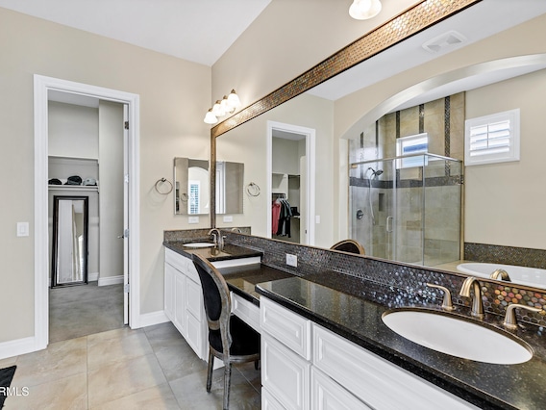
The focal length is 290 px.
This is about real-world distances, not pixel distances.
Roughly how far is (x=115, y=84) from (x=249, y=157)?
1.57 metres

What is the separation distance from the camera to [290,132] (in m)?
2.22

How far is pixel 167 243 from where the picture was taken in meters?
3.12

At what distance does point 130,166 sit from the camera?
3.05m

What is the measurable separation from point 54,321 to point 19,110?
7.17 feet

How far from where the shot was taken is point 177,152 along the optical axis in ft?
10.7

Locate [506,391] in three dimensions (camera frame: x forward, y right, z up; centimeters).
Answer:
(66, 52, -41)

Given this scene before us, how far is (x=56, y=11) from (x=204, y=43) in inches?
49.8

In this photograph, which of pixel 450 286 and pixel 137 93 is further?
pixel 137 93

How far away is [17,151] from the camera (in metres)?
2.47

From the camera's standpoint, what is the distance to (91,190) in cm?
475

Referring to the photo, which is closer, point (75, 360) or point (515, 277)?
point (515, 277)

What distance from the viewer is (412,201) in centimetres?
151

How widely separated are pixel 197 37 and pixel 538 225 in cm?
305

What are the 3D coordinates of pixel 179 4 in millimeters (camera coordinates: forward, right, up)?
(2417, -780, 1666)

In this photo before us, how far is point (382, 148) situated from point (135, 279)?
272 centimetres

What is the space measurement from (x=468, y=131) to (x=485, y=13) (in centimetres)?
43

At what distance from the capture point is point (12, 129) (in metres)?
2.44

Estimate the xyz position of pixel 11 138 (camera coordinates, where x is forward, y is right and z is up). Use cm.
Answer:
(244, -222, 57)

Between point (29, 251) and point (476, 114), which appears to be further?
point (29, 251)

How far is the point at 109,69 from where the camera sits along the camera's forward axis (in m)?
2.89

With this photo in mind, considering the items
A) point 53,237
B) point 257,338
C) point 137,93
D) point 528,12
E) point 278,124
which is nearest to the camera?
point 528,12

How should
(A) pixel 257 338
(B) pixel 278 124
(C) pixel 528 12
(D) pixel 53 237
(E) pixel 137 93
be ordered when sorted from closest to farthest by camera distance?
(C) pixel 528 12
(A) pixel 257 338
(B) pixel 278 124
(E) pixel 137 93
(D) pixel 53 237
